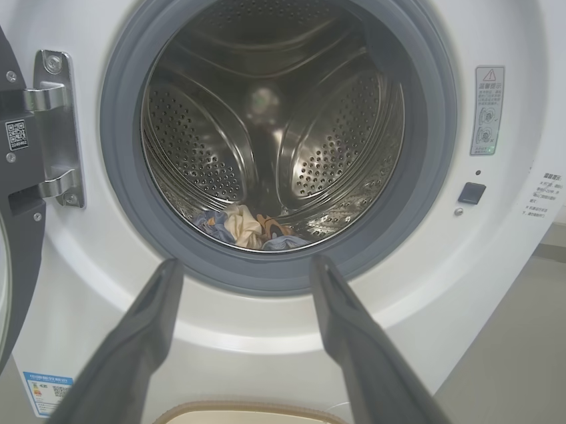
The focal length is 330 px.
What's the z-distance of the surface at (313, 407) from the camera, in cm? 46.6 centimeters
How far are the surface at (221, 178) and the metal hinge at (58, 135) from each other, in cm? 43.5 centimeters
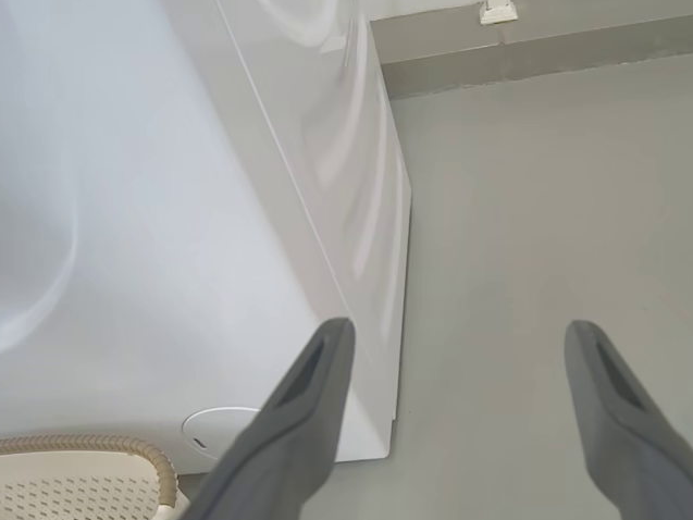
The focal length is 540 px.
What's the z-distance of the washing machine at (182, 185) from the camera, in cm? 29.8 centimeters
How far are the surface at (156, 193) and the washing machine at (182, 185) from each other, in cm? 1.6 centimeters
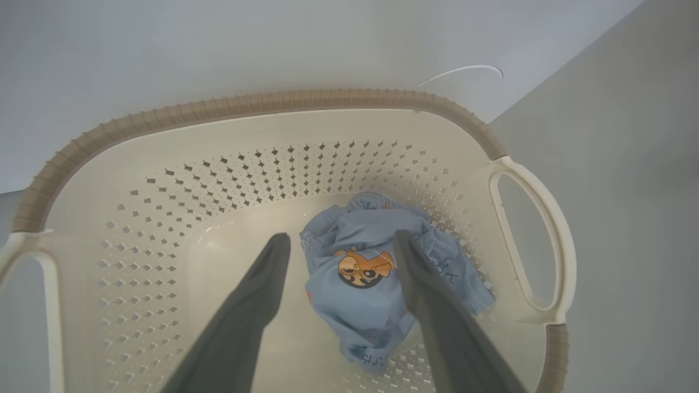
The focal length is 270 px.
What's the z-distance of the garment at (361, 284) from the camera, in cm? 20.5 centimeters
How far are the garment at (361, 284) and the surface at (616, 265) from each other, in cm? 41.0 centimeters
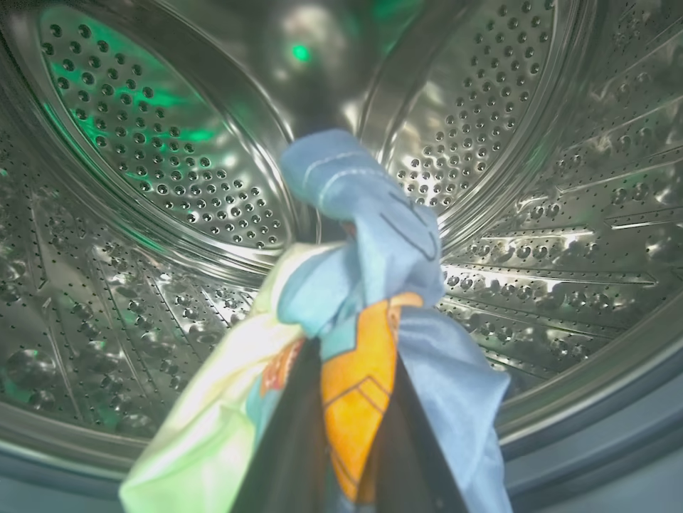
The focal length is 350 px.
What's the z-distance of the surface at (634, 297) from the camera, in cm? 23.7 centimeters
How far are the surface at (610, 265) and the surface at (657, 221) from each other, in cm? 4.5 centimeters
